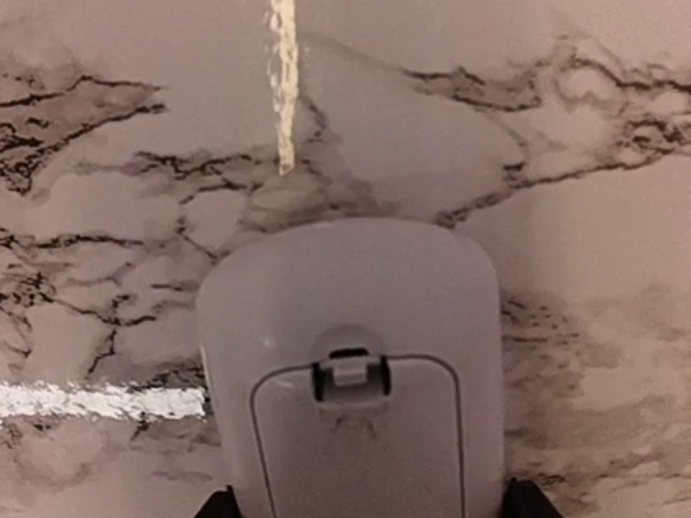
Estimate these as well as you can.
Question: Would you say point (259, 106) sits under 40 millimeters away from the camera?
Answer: no

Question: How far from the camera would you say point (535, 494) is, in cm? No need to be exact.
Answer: 8 centimeters

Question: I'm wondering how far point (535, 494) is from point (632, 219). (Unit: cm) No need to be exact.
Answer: 5 centimeters

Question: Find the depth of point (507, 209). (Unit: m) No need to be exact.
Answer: 0.09 meters

